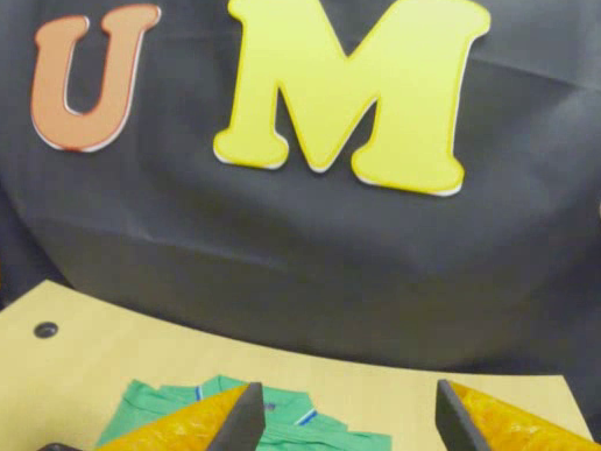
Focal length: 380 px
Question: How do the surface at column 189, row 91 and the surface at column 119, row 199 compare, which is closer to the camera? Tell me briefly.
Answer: The surface at column 189, row 91 is closer to the camera.

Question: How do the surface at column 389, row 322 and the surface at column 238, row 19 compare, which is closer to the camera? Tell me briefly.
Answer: The surface at column 238, row 19 is closer to the camera.

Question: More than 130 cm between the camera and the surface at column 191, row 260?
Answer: No

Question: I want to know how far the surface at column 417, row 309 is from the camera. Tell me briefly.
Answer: 54.3 cm from the camera.

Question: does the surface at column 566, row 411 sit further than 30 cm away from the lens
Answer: Yes

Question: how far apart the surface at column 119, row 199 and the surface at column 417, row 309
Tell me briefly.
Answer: I get 52.5 cm.

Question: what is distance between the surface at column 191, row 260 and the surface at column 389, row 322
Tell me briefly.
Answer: It comes to 33.8 cm.

